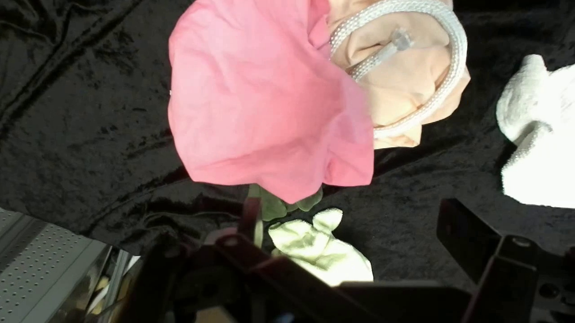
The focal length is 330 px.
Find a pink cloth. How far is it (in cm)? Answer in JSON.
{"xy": [270, 121], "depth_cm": 37.6}
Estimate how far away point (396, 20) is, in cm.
31.8
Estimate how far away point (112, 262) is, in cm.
150.5
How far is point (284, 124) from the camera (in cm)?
37.2
